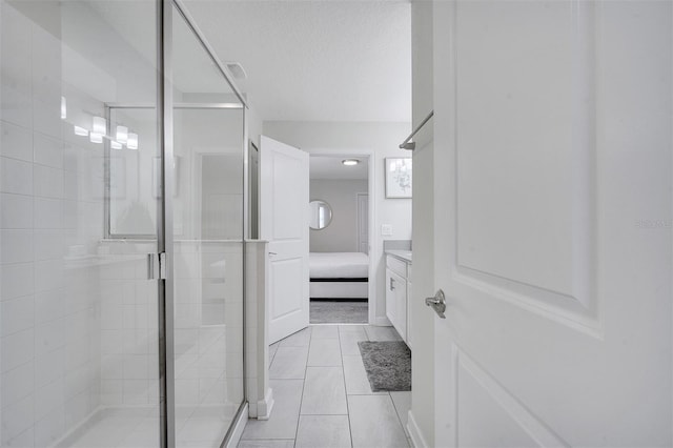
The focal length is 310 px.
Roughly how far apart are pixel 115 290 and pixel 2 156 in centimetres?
47

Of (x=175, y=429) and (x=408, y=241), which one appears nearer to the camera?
(x=175, y=429)

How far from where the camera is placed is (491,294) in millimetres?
612

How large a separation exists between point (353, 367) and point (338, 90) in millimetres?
2417

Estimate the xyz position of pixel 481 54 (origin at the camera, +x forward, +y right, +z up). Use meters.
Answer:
(0.65, 0.30, 0.35)

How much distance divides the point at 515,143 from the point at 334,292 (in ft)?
14.6

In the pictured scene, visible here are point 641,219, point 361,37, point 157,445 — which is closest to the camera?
point 641,219

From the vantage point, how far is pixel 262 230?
294 centimetres

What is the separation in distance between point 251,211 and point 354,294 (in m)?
2.22

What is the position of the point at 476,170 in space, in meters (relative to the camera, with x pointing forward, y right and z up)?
(0.67, 0.30, 0.11)

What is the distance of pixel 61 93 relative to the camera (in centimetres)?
84

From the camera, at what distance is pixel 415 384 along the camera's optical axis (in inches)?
64.9

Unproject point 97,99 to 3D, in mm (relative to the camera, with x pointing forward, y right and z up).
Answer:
(947, -727, 379)

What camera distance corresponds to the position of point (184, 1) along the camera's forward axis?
179 centimetres

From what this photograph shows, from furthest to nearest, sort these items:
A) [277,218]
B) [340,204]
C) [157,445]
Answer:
1. [340,204]
2. [277,218]
3. [157,445]

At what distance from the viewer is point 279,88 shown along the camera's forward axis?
9.32 ft

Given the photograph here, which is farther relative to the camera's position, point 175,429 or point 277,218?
point 277,218

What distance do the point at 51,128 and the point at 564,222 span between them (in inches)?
45.7

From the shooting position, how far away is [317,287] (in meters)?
4.82

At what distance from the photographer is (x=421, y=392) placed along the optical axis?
1559 mm

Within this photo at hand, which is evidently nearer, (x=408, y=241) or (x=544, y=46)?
(x=544, y=46)

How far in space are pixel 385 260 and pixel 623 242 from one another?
3308 millimetres

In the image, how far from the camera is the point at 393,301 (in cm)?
312
